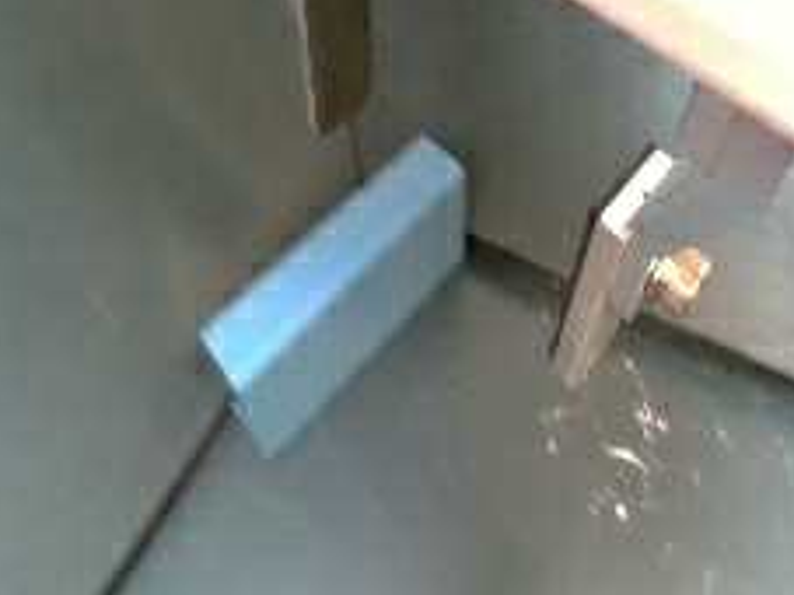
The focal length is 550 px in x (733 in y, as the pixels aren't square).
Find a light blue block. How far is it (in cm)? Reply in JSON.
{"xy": [302, 330], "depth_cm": 17.3}
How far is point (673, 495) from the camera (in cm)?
17.9
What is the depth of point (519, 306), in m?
0.22
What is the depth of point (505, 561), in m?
0.17
